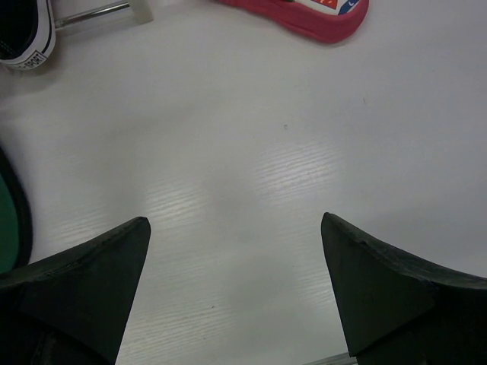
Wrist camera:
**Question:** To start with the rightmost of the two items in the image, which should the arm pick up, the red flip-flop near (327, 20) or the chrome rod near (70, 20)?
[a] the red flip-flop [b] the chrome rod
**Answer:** [a]

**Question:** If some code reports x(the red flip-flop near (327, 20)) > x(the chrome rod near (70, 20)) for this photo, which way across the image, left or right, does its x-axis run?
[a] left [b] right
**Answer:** [b]

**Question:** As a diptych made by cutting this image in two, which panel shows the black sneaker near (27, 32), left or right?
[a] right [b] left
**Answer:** [b]

